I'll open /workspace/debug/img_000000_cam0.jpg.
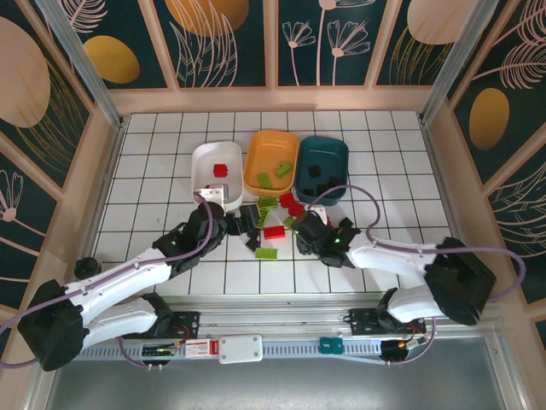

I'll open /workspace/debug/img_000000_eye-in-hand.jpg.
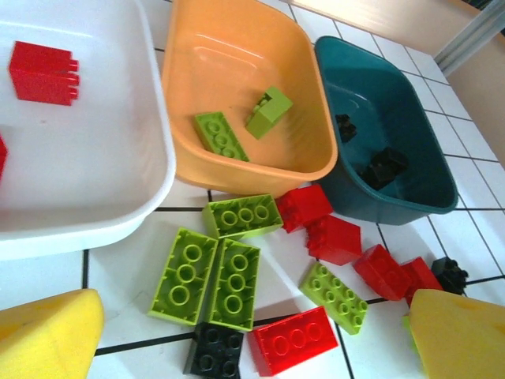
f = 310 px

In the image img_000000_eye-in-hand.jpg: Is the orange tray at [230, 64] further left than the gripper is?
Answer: Yes
